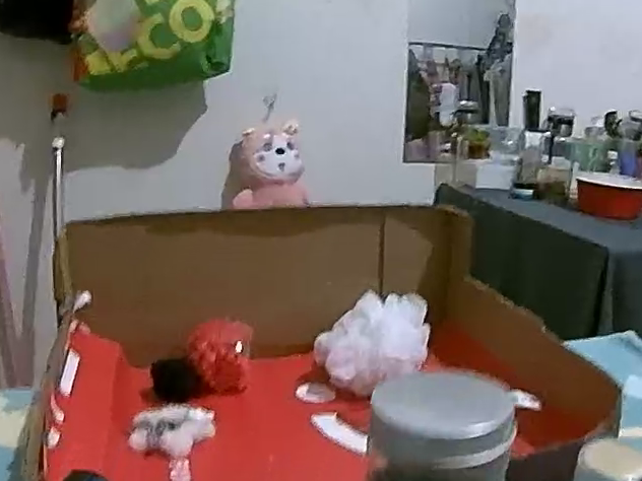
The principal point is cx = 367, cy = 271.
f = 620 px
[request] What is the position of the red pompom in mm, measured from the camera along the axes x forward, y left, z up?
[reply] (473, 117, -38)
